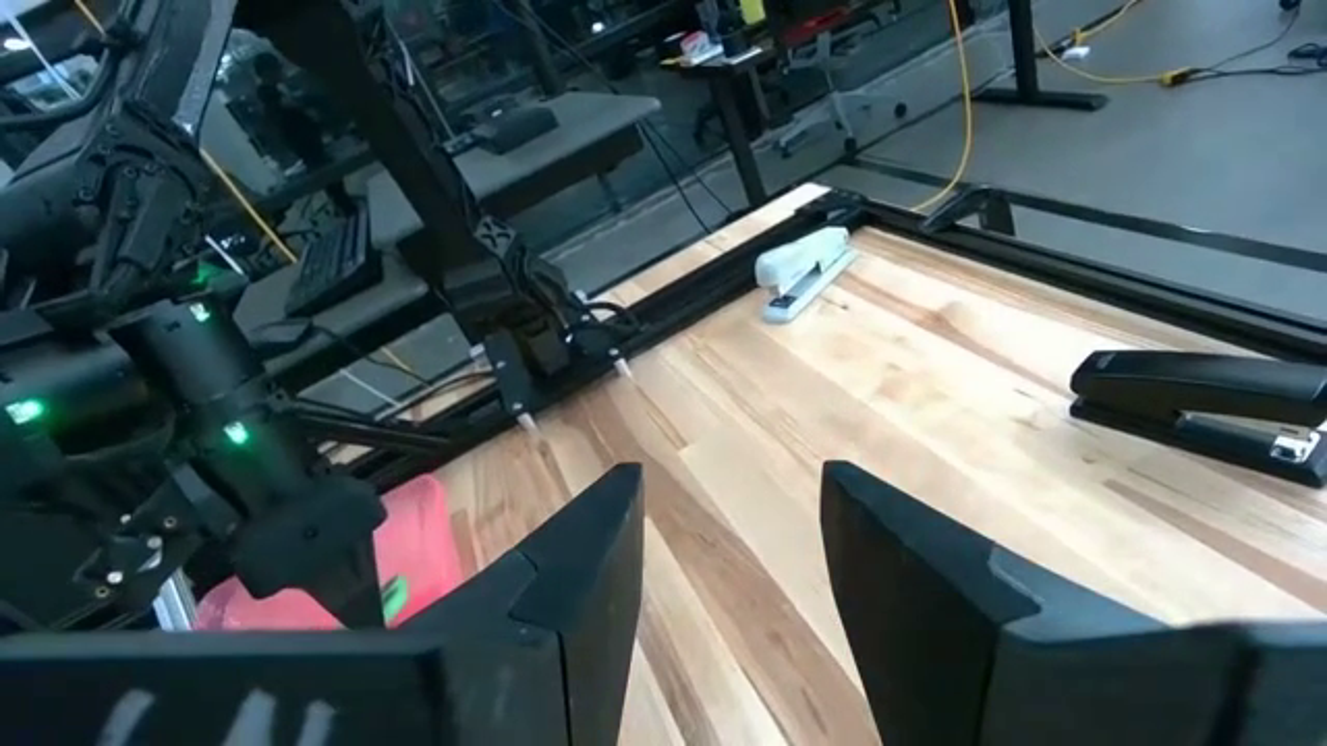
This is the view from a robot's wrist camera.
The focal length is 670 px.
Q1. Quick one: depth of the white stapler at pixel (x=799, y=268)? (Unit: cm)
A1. 64.8 cm

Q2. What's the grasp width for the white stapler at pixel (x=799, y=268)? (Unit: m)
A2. 0.056 m

